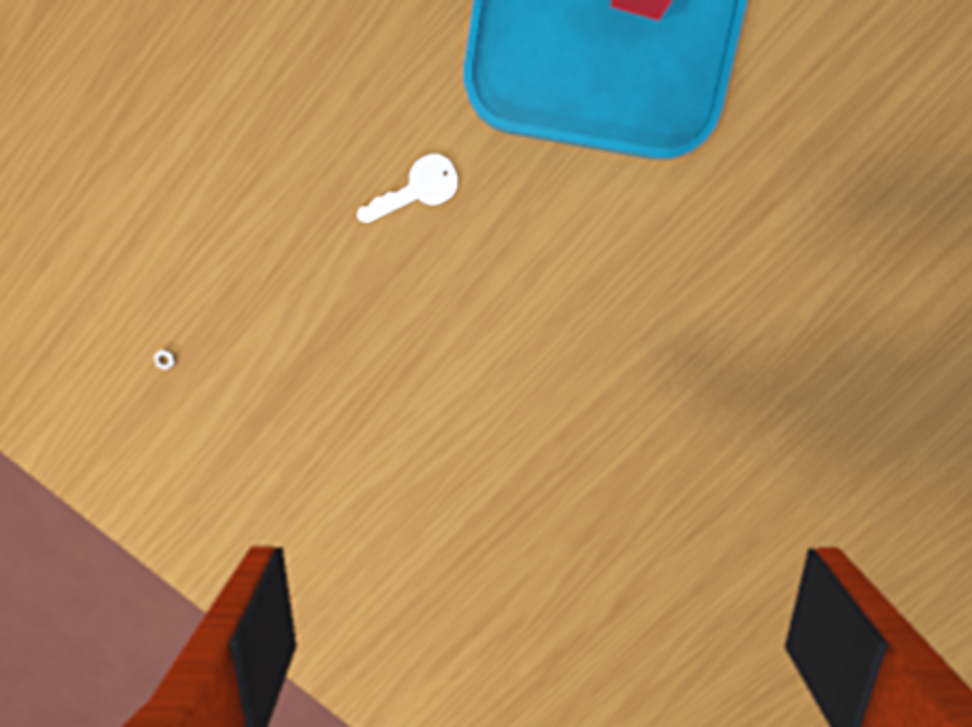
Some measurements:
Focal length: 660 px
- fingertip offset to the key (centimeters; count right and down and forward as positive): -4.4, -4.1, +28.9
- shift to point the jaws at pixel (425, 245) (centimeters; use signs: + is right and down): -4.3, -1.0
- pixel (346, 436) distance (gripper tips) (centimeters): 30.0
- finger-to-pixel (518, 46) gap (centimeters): 32.2
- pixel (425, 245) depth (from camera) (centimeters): 36.7
